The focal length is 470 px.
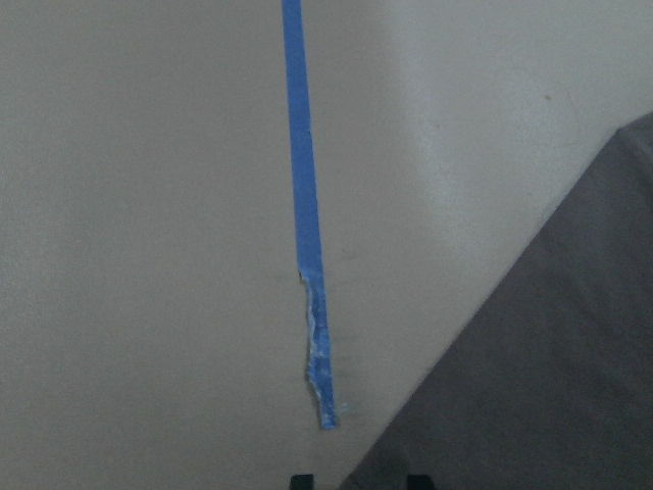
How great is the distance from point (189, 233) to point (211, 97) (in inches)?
2.82

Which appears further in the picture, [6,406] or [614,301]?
[614,301]

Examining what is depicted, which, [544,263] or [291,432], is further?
[544,263]

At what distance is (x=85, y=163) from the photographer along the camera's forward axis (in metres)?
0.207

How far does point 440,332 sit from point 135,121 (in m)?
0.163

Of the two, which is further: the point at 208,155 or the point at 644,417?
the point at 208,155

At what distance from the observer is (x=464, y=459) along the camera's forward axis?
0.532ft

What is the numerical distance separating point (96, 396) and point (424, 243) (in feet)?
0.448

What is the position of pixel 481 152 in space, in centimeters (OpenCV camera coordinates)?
(7.0, -4.3, 21.6)

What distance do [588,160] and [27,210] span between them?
246 mm

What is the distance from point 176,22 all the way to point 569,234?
8.49 inches

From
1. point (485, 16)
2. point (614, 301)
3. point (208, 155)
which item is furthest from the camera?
point (485, 16)

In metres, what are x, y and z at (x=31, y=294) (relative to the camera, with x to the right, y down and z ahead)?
(-0.114, 0.018, 0.182)

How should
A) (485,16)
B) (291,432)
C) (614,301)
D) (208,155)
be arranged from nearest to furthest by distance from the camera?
1. (291,432)
2. (614,301)
3. (208,155)
4. (485,16)

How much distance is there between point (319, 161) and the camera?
0.211m

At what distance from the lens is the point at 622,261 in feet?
0.641

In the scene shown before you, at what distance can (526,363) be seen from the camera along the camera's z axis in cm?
17.6

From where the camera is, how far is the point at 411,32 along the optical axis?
9.70 inches

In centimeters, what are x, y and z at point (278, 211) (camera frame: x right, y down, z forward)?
(-2.1, -1.5, 20.0)

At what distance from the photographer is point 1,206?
197mm

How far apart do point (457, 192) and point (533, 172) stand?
0.122 feet

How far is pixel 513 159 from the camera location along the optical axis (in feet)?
0.706

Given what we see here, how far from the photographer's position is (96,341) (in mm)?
176
